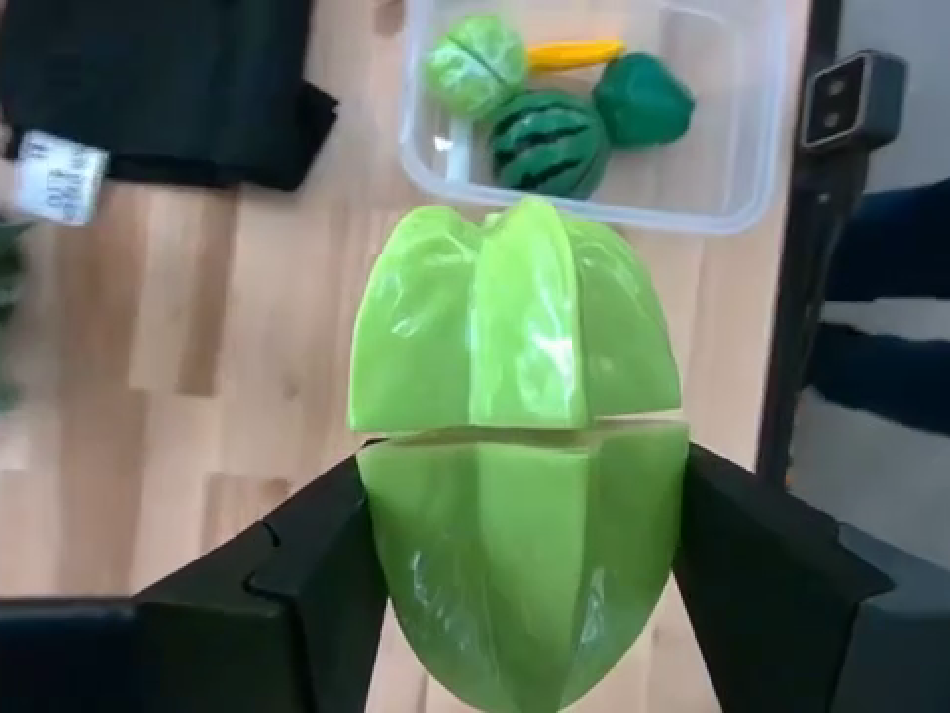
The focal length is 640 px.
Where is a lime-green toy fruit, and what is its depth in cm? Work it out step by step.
Location: (479, 60)
Endpoints: (436, 96), (516, 35)
Size in pixels = sqrt((516 - 436)**2 + (96 - 35)**2) = 101 px
True size ~ 5.0 cm
Depth = focal length * true size / size in pixels = 640 * 5.0 / 101 = 31.7 cm
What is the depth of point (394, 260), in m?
0.094
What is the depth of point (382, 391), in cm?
8.9
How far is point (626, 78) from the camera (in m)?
0.330
